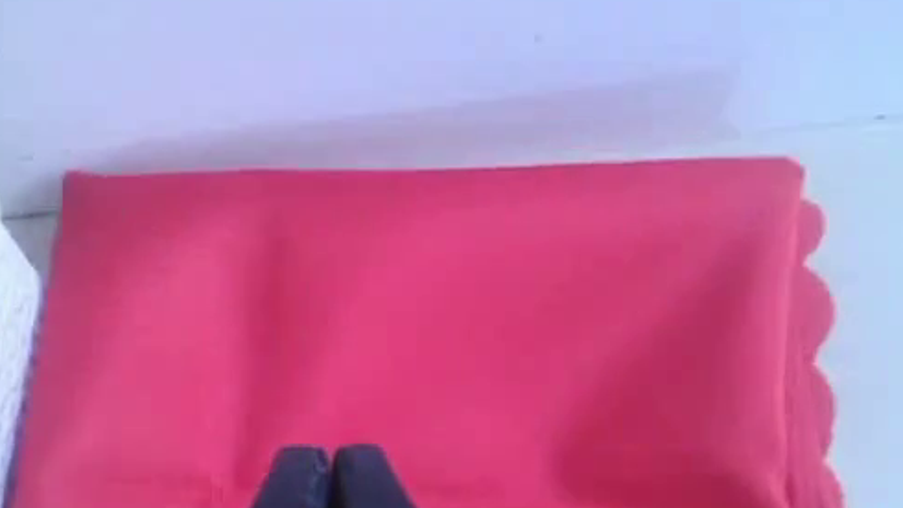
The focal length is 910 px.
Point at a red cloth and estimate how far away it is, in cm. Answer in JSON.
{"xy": [476, 317], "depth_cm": 32.4}
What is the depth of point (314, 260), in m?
0.34
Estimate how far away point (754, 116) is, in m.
0.36
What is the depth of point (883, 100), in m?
0.36
